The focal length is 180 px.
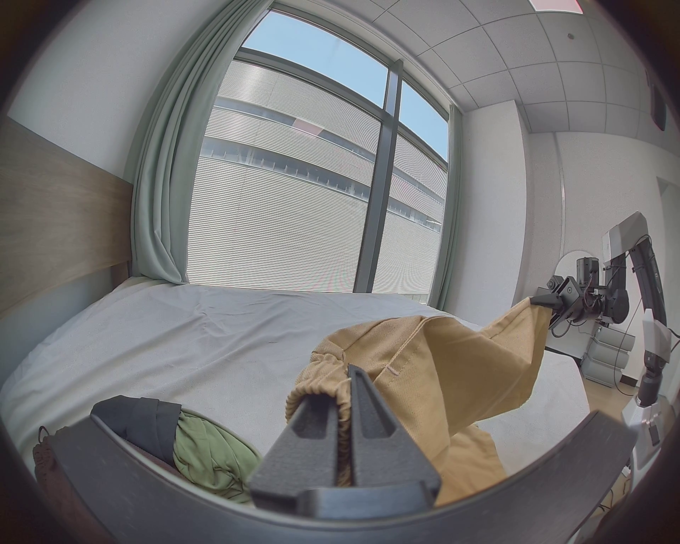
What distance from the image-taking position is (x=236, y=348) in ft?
1.40

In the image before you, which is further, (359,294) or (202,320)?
(359,294)

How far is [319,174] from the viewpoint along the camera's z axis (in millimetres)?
1244

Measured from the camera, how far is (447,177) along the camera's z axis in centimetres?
183.2

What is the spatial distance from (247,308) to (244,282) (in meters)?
0.43

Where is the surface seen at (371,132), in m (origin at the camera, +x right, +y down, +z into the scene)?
(0.296, -1.292, 1.424)

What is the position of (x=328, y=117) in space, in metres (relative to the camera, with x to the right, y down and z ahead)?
(-0.088, -1.224, 1.184)

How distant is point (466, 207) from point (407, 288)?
3.930 ft

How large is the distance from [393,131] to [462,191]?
1.13 metres

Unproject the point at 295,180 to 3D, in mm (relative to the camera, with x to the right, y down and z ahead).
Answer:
(-298, -632, 1156)

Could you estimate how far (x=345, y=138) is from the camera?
4.267 feet

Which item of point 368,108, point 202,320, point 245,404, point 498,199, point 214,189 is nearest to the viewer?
point 245,404

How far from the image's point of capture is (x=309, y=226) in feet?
4.20

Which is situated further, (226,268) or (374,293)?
(374,293)

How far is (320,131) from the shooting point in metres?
1.18

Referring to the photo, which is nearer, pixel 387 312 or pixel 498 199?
pixel 387 312

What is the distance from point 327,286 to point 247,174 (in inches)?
38.53

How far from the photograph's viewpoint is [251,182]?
3.282ft

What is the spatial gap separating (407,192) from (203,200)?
5.514 feet

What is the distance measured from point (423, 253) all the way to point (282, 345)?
1.80m

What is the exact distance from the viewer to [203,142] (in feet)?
2.52

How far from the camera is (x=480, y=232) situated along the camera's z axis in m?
1.68

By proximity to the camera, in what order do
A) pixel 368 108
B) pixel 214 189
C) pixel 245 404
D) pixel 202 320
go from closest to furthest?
pixel 245 404 → pixel 202 320 → pixel 214 189 → pixel 368 108
